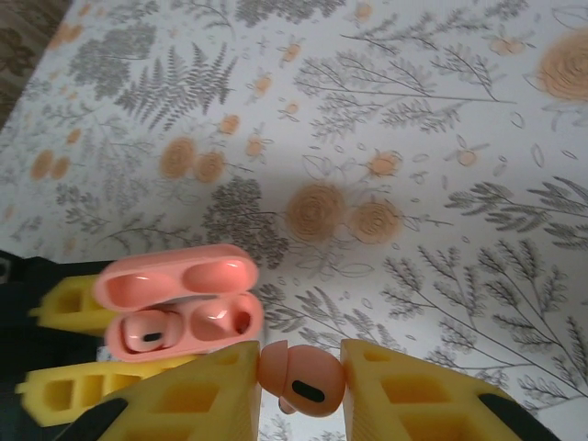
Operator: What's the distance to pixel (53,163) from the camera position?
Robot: 40.5 centimeters
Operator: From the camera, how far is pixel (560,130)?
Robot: 19.0 centimeters
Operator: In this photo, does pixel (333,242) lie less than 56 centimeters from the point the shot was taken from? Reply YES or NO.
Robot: YES
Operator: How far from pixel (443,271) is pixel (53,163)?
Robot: 42.5 centimeters
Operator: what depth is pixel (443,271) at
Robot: 19.4 centimeters
